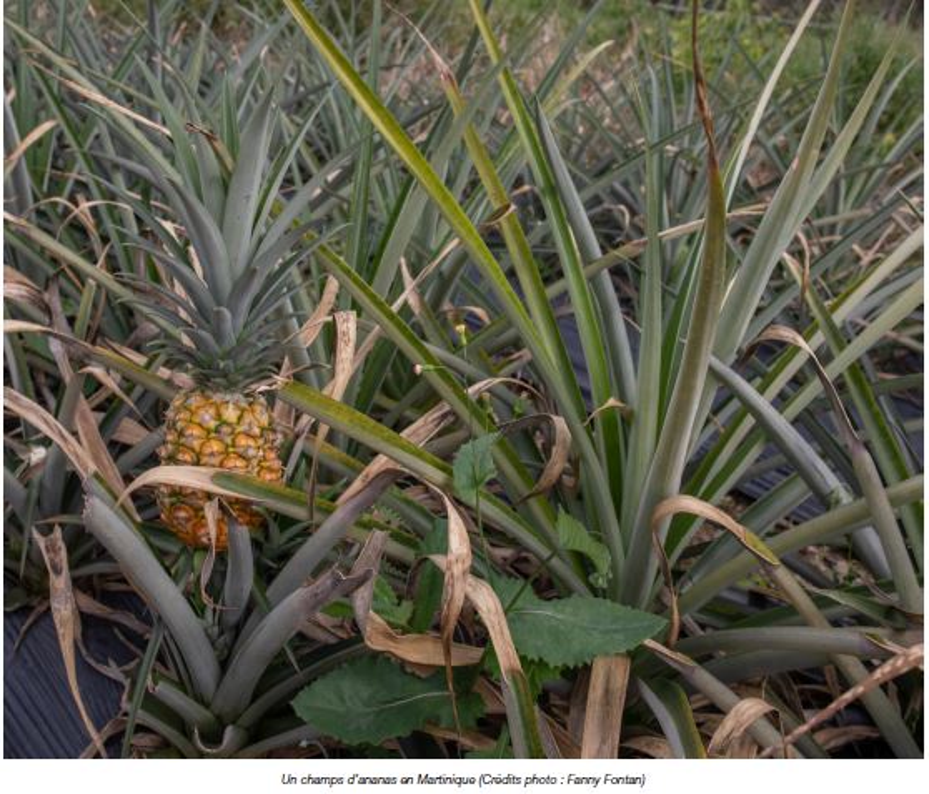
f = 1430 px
Estimate the distance that separates the pineapple at <222, 310> and the dry brown leaf at <65, 618>. Round it. Don't use digits.

one foot

Find the depth of the dry brown leaf at <65, 618>. Round it. Don't use digits.

four feet

What's the z-distance of the broad green weed leaf at <380, 703> from the camera? Round it. Don't use digits.

four feet

Is the pineapple at <222, 310> in excess of 9 feet from the lens? True or false?

false

Find the depth of point <235, 425>. Round it. Don't use digits.

four feet

distance camera point <628, 626>
Round it. Don't use digits.

four feet

From this vantage point, how far off is point <914, 591>? Round it. Don't use digits.

four feet

From the viewpoint of this shot, is point <144, 566> under 7 feet away? True or false?

true

